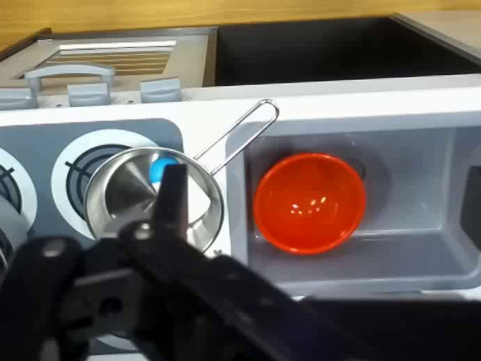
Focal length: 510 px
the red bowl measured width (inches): 4.2
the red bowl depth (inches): 20.4
